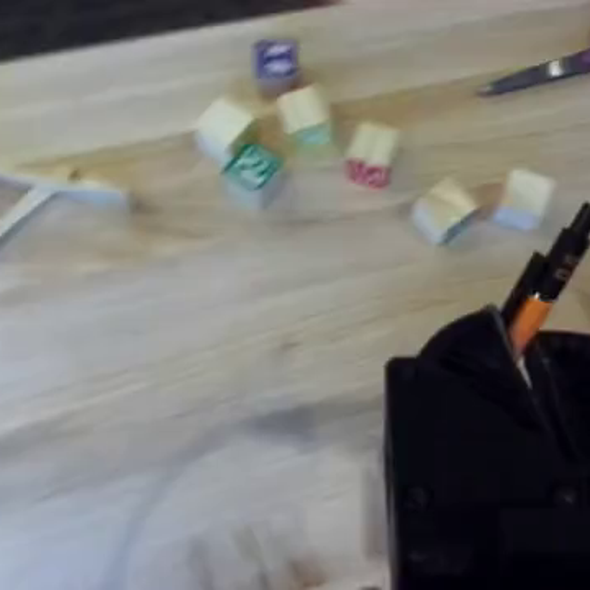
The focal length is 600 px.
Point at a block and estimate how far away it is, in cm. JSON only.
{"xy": [376, 138], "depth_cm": 42.5}
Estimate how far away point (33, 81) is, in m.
0.46
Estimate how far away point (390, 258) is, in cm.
42.4
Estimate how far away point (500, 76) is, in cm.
47.7
